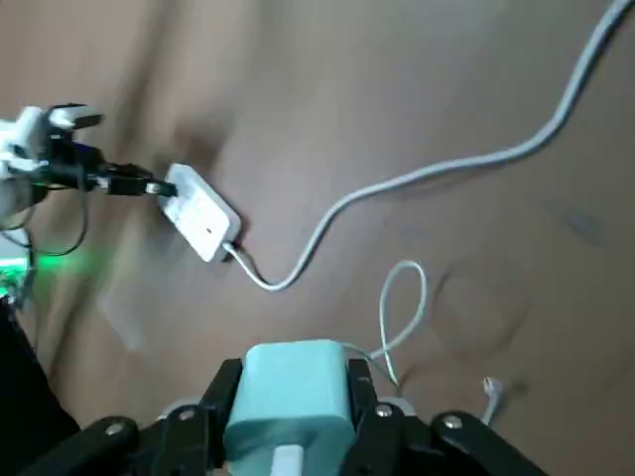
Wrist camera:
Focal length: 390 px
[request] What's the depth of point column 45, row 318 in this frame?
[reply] around 40.0 inches
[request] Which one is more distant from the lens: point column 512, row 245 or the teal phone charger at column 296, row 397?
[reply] point column 512, row 245
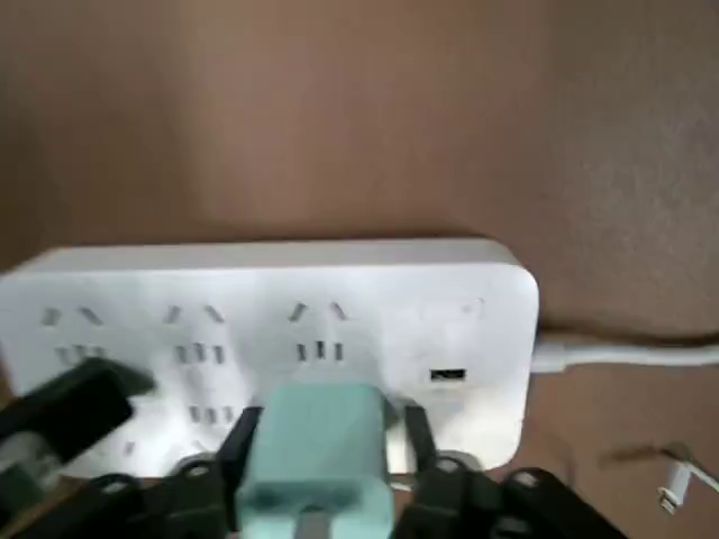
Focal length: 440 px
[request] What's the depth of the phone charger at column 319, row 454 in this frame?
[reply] around 4.6 inches
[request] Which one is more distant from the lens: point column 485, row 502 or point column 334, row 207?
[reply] point column 334, row 207
